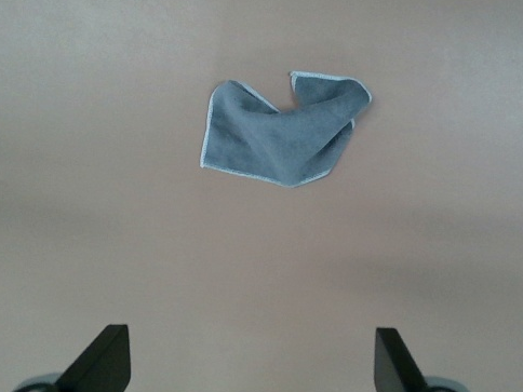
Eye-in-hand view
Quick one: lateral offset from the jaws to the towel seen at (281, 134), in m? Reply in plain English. Taken left-right from the claw, the towel is located 0.012 metres right.
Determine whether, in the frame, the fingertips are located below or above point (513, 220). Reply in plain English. The fingertips appear below point (513, 220) in the frame.
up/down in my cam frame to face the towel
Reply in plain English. Aiming the end effector at the towel requires, in the camera image, a move up.
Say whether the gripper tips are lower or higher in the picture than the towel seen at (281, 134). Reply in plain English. In the picture, the gripper tips appear lower than the towel seen at (281, 134).
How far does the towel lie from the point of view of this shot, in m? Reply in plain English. The z-distance from the camera to the towel is 0.527 metres.
